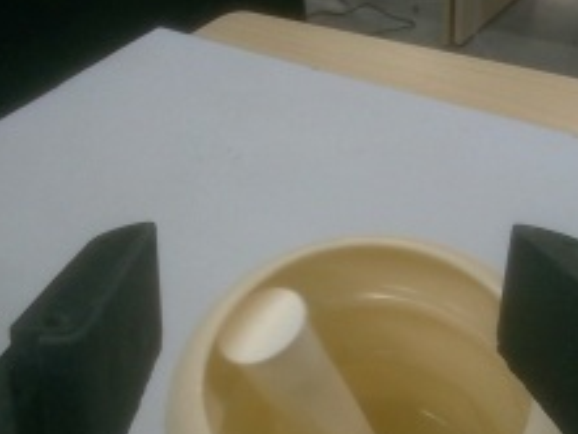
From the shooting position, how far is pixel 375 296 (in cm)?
18.5

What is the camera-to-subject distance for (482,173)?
0.34m

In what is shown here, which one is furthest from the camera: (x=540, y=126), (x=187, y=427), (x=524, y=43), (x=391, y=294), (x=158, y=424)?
(x=524, y=43)

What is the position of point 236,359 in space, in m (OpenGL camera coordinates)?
(-0.014, -0.038, -0.152)

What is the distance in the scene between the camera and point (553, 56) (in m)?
1.76

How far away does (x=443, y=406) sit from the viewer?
0.21 metres

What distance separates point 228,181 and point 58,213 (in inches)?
4.46

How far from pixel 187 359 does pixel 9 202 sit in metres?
0.29

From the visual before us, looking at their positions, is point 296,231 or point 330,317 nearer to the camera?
point 330,317

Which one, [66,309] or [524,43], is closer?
[66,309]

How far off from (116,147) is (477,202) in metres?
0.26

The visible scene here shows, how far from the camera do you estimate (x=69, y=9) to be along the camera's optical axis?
0.87 meters

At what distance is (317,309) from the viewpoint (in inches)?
7.25

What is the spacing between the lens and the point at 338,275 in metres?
0.18

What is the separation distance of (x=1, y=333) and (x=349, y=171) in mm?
219

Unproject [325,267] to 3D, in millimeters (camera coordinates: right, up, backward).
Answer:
(11, -16, -176)

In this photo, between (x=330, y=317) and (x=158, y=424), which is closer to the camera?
(x=330, y=317)

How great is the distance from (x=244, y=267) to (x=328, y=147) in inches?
4.49

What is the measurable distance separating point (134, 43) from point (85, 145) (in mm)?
171

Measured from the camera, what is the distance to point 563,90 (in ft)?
1.40

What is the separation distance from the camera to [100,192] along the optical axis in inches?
14.89

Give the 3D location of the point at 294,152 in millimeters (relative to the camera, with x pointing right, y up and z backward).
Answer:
(3, 42, -380)

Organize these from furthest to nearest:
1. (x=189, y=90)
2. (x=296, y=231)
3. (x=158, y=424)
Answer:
(x=189, y=90), (x=296, y=231), (x=158, y=424)
